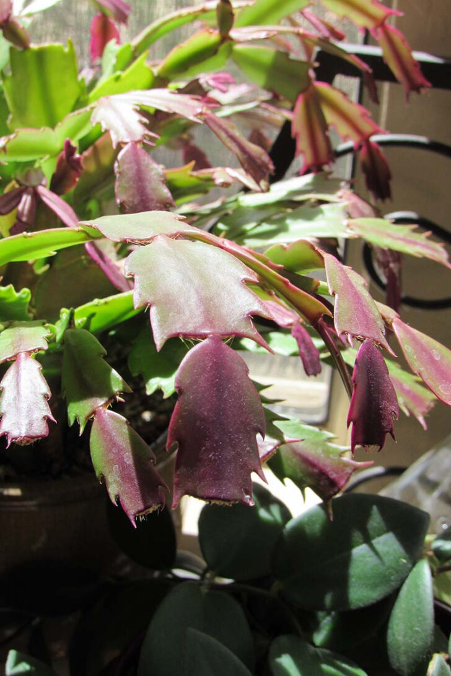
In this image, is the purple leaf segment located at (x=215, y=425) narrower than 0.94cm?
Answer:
no
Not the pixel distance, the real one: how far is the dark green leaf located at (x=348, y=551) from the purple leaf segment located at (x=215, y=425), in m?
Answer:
Around 0.108m, point to point.
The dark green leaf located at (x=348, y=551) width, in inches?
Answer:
Around 1.4in, I'd say.
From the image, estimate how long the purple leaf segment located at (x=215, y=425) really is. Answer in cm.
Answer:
around 4.1cm
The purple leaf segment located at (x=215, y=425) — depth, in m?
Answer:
Roughly 0.231m from the viewpoint.
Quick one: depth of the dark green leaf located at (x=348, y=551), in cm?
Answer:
The camera is 31.6cm from the dark green leaf located at (x=348, y=551).
